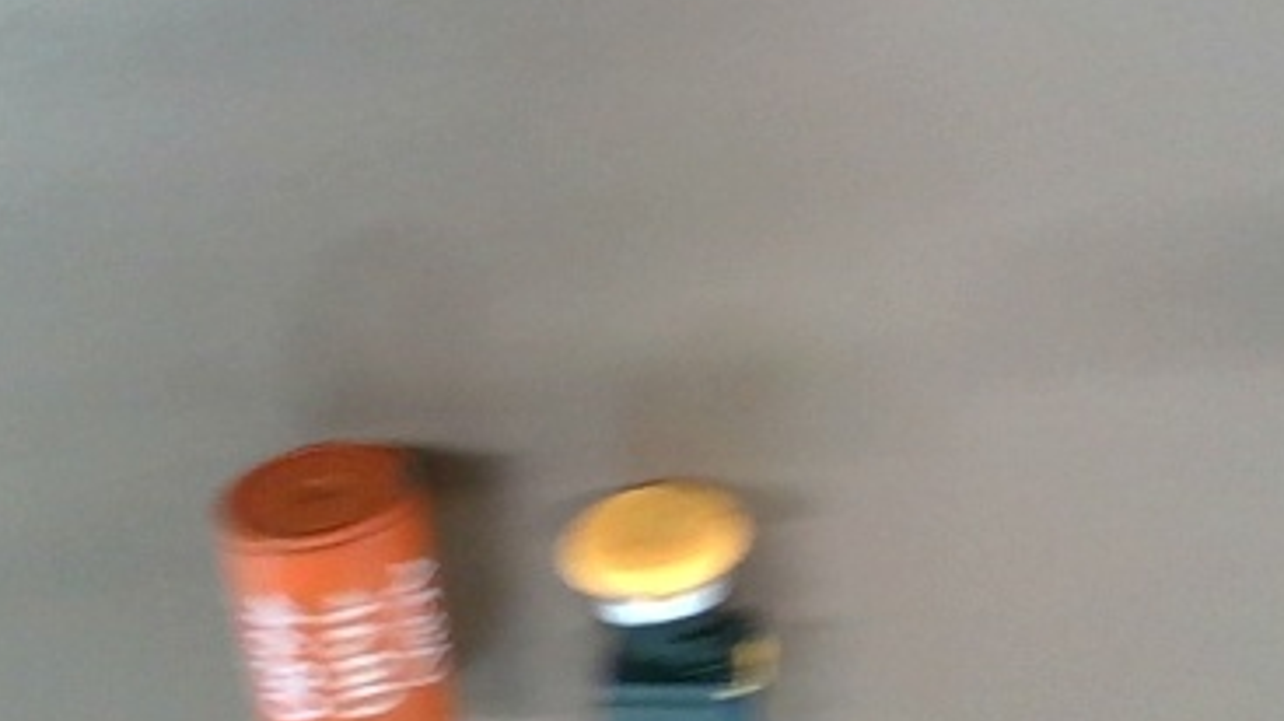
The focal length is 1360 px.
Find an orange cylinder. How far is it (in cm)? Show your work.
Position in the image: (323, 526)
Endpoints: (242, 647), (441, 607)
Size in pixels = √((441 − 242)² + (647 − 607)²) = 203 px
Real size ≈ 4.6 cm
Distance = focal length × real size ÷ size in pixels = 1360 × 4.6 ÷ 203 = 30.8 cm
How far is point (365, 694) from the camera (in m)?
0.317
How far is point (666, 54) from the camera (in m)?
0.288
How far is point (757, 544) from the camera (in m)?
0.336
